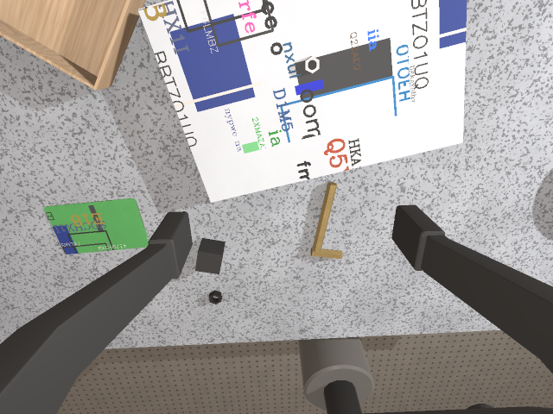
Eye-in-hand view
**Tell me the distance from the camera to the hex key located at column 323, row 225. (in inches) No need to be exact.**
~12 inches.

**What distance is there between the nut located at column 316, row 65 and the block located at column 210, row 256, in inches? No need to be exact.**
~7 inches.

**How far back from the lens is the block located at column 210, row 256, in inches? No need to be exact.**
~12 inches.

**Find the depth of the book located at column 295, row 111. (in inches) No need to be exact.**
~9 inches.

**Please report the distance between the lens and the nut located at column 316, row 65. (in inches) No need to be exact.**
~9 inches.

